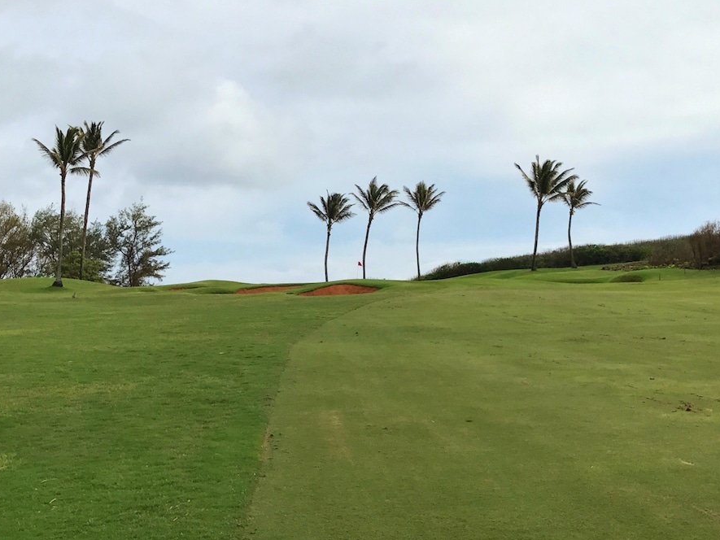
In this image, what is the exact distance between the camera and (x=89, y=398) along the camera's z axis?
8432 millimetres

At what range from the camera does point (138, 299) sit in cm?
2493

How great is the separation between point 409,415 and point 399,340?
5424 millimetres

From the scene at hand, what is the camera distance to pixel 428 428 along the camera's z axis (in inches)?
271

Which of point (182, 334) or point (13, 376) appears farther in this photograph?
point (182, 334)

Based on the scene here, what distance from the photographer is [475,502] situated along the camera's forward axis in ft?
16.2

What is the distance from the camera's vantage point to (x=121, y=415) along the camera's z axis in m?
7.60

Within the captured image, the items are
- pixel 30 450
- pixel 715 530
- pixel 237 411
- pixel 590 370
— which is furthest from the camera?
pixel 590 370

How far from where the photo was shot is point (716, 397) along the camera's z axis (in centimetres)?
802

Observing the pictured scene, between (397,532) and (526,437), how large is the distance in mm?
2451

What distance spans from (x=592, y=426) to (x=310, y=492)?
328 centimetres

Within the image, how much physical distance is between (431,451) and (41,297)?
2819 cm

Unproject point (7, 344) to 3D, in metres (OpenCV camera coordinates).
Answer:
(-6.82, 1.44, 12.75)

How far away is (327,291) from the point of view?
31.4 m

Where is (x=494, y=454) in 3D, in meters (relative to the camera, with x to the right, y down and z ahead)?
(1.23, 1.69, 6.03)

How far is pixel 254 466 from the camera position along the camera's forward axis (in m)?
5.74

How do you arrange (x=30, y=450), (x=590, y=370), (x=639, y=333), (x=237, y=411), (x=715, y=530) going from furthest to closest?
(x=639, y=333) > (x=590, y=370) > (x=237, y=411) > (x=30, y=450) > (x=715, y=530)

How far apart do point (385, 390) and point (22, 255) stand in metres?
63.5

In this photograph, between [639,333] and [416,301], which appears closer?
[639,333]

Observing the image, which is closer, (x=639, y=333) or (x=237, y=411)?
(x=237, y=411)

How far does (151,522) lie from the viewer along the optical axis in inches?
185

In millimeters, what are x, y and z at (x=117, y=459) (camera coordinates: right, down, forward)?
(-2230, 1741, 6053)

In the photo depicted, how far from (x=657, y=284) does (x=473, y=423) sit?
21.8 meters
